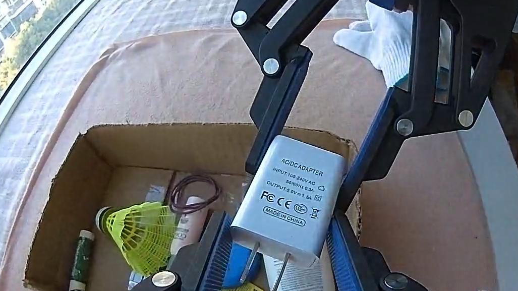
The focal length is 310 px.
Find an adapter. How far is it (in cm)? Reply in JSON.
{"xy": [282, 217], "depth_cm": 10.5}
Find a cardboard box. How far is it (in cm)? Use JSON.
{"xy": [114, 164], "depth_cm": 30.1}
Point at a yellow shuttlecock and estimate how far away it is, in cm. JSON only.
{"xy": [142, 230], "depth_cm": 22.1}
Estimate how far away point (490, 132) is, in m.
0.29
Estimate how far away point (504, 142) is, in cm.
27.9
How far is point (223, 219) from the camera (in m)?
0.10
